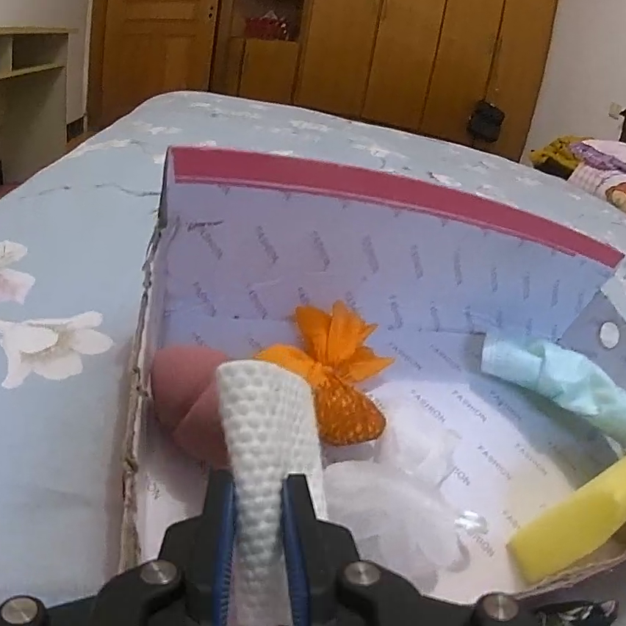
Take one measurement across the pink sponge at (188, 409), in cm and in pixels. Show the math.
Physical span ≈ 4.2 cm
Edges: (188, 459), (190, 344)
Span in the image = √((190 - 188)² + (459 - 344)²) = 115 px
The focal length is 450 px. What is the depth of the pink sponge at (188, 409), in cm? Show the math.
Depth = focal length · physical span / span in the image = 450 · 4.2 / 115 = 16.4 cm
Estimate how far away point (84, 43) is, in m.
2.337
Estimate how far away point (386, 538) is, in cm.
13.5
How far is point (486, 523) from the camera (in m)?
0.165
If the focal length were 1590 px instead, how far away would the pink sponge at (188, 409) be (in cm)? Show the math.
Depth = focal length · physical span / span in the image = 1590 · 4.2 / 115 = 58.1 cm
